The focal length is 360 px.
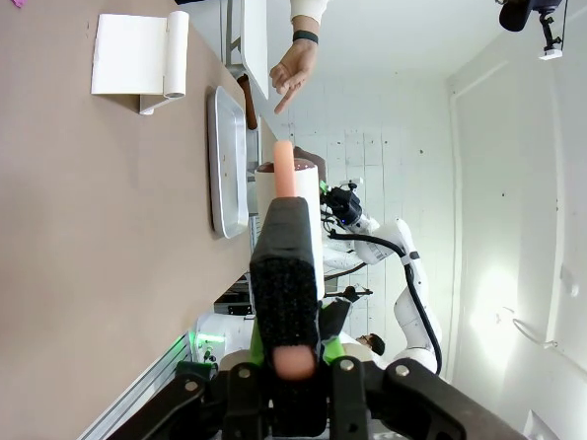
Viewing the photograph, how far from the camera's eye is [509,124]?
2609 millimetres

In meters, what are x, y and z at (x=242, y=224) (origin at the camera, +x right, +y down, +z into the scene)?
(-0.152, 0.012, 1.047)

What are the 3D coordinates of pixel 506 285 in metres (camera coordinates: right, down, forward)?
(1.862, 0.556, 2.697)

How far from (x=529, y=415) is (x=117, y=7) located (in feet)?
10.271

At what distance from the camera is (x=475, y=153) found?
11.325 feet

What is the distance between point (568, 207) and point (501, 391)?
69.10 inches

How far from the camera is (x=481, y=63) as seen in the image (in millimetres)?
3014

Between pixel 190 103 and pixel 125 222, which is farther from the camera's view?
pixel 190 103

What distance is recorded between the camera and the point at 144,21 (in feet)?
1.178

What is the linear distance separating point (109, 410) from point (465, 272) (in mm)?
4085

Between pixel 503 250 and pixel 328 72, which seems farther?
pixel 328 72

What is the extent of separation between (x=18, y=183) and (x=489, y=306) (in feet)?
11.904

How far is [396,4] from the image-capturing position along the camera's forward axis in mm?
2399

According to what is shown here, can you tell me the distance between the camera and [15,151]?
22.9cm

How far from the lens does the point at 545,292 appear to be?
2.074 metres

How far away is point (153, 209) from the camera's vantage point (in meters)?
0.502

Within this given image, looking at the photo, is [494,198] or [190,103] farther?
[494,198]
